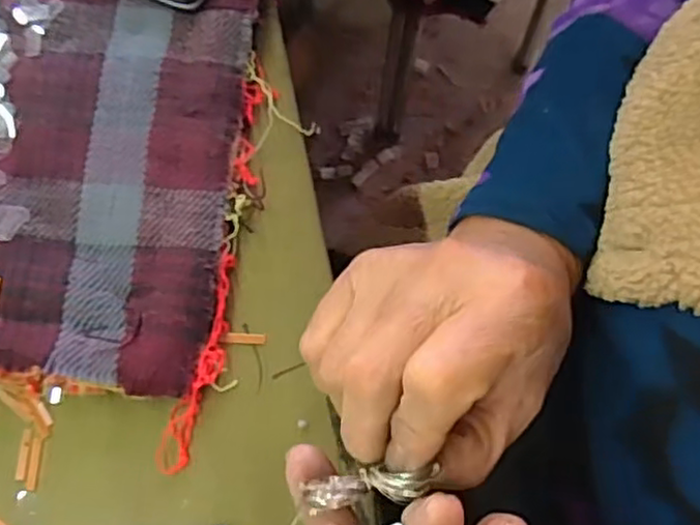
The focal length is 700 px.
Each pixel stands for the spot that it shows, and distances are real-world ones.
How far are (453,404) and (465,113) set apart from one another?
3.448 ft

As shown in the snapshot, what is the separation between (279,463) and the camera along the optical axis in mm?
291

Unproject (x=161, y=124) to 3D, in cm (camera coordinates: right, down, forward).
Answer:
(-8.9, -6.5, 32.2)

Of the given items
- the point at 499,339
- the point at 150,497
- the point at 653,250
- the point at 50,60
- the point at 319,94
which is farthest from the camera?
the point at 319,94

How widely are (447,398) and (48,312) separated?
0.184 metres

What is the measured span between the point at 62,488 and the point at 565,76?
28.9 cm

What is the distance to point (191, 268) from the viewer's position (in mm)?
299

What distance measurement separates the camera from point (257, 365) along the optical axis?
30.5cm

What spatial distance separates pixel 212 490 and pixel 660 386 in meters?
0.176

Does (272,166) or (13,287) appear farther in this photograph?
(272,166)

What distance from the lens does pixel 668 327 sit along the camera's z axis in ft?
0.840

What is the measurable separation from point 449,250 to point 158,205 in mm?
144

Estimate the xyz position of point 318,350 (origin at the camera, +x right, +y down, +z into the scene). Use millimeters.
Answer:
(-12, 31, 244)

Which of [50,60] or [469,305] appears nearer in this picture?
[469,305]

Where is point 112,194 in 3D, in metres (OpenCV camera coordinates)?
(-0.110, -0.031, 0.312)

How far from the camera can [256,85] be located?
345mm

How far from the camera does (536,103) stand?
0.335m

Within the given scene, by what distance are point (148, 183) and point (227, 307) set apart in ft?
0.220

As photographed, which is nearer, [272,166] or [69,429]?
[69,429]

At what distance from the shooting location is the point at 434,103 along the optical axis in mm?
1222

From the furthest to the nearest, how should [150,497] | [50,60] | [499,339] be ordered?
[50,60] > [150,497] > [499,339]

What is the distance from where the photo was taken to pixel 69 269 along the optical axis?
0.981 ft

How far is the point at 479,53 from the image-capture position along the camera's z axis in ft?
4.054
